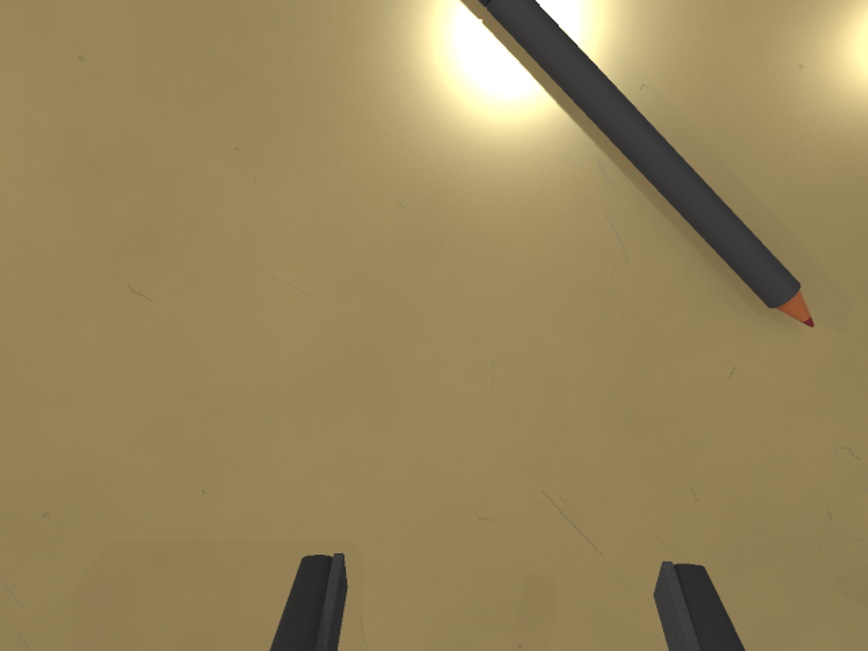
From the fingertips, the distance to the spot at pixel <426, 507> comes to 75 millimeters.
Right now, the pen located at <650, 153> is 122 millimeters from the gripper tips.
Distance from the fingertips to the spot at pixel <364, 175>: 118 millimeters.
